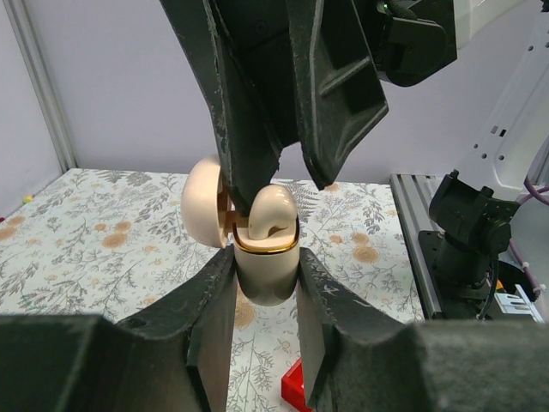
The distance from the camera to the spot at [358, 217] is 25.7 inches.
From the viewpoint of this photo, the spot at [33, 121] is 29.7 inches away.
The spot at [473, 54] lies at roughly 25.7 inches from the camera.
The spot at [457, 45] is at a depth of 11.0 inches.
